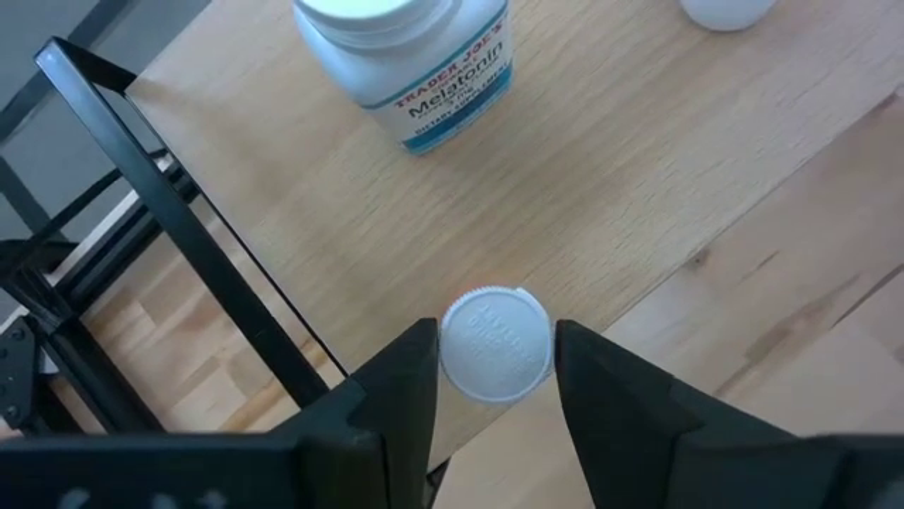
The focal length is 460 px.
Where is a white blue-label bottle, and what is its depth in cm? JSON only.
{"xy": [403, 64], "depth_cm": 10.7}
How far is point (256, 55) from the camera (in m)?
0.179
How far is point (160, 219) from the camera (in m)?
0.147
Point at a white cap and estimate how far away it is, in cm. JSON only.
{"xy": [493, 344], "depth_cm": 10.3}
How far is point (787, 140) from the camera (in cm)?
15.4
